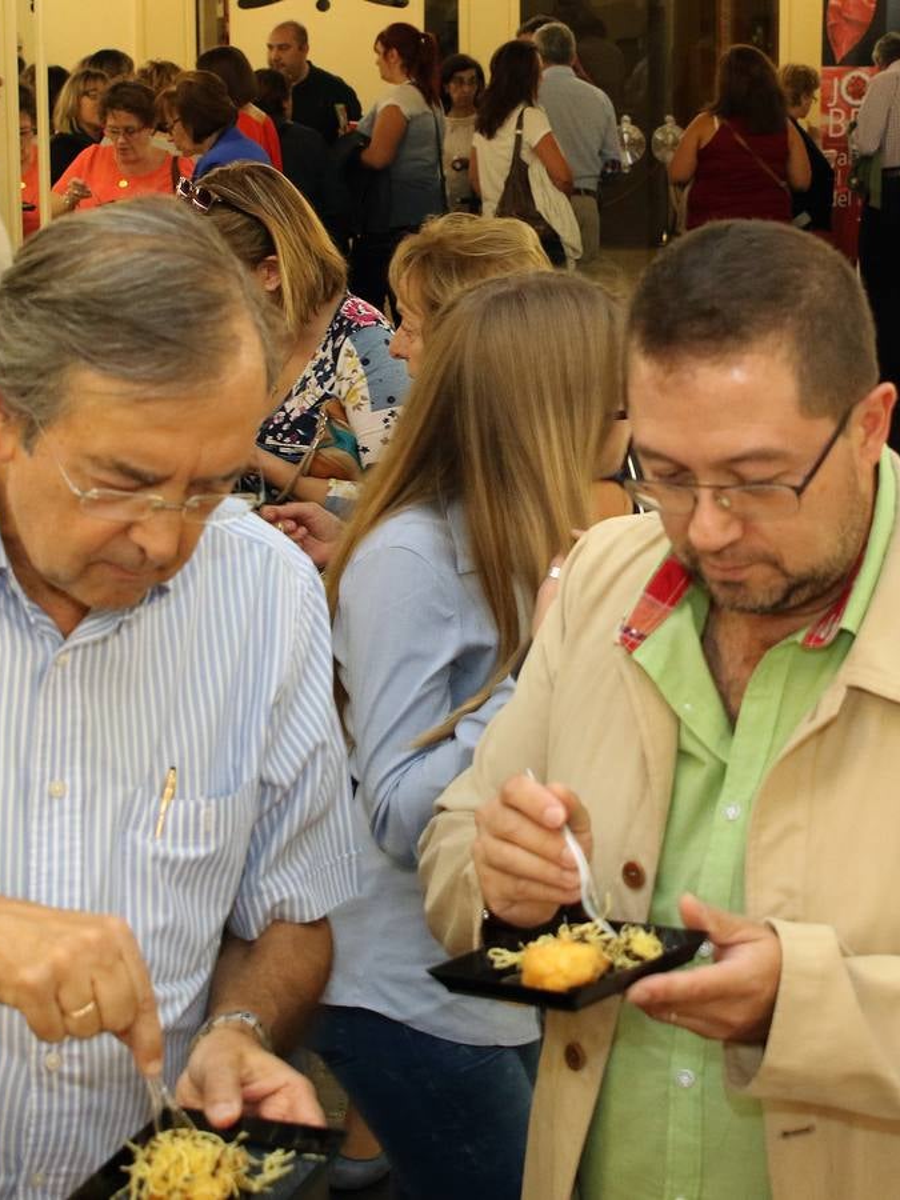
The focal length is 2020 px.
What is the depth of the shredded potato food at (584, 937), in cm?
184.7
